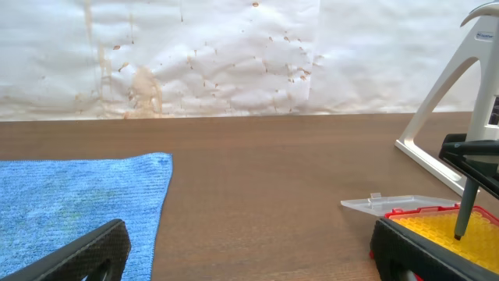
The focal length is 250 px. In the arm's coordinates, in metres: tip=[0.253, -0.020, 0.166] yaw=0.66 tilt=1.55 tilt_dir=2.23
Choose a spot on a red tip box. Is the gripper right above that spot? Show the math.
Red tip box: pixel (440, 229)
Spot straight below the gripper: below the picture
Gap right in the picture: about 0.200 m
Gap up in the picture: about 0.129 m
Picture right, in the arm's axes = (cos(yaw), sin(yaw)) = (cos(0.66), sin(0.66)) = (0.790, 0.613)
Picture up, in the arm's axes = (-sin(yaw), cos(yaw)) = (-0.613, 0.790)
Move = gap right * picture right + gap up * picture up = 0.200 * (0.790, 0.613) + 0.129 * (-0.613, 0.790) = (0.079, 0.225) m
Target = tip + move = (0.253, -0.020) + (0.079, 0.225) = (0.332, 0.205) m
Length of the move = sqrt(0.079^2 + 0.225^2) = 0.238 m
Lined up (within 0.02 m)? 0.238 >= 0.02, so no
